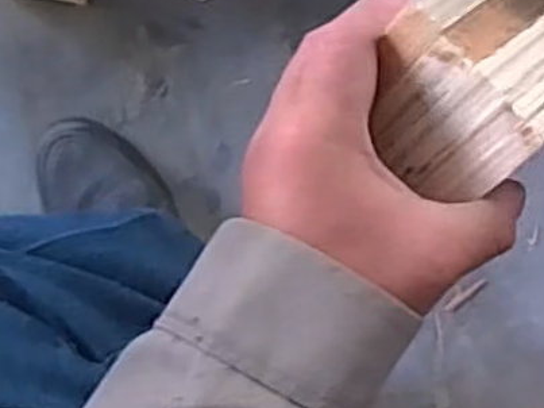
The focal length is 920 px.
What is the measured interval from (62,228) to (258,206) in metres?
0.31

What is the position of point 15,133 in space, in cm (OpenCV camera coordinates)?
(-22.9, -6.5, 84.7)

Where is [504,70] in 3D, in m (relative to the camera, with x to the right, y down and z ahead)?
(0.086, -0.049, 0.331)

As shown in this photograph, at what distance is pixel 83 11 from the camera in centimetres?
83.5

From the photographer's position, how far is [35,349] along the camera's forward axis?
16.39 inches

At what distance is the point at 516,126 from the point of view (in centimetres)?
32.8

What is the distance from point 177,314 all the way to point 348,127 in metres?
0.09

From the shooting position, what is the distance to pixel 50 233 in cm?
62.6

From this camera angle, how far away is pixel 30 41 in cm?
84.0

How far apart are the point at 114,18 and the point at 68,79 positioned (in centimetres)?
6.8

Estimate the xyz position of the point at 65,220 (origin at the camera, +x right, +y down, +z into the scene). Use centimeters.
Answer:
(-14.0, 1.1, 64.7)

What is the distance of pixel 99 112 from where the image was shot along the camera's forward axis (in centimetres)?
83.5

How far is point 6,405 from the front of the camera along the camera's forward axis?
0.38 m

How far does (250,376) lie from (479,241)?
100 millimetres

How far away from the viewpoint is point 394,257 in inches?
13.19

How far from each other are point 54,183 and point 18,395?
1.406 ft

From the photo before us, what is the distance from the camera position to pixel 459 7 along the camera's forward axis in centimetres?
34.1
